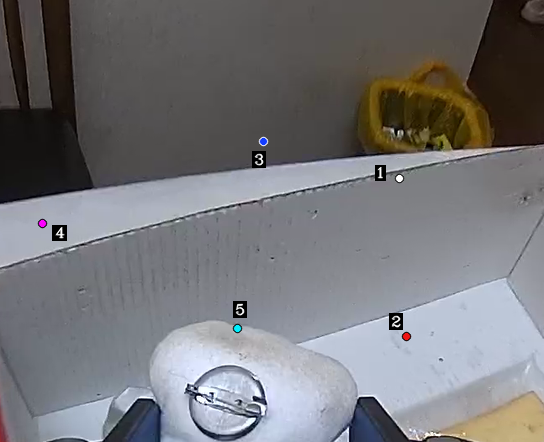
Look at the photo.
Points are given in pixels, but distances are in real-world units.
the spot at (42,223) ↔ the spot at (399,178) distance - 213 mm.
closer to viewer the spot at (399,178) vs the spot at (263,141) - The spot at (399,178).
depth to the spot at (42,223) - 352 mm.
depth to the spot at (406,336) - 326 mm.
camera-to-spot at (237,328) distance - 156 mm.
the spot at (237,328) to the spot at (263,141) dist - 1172 mm.
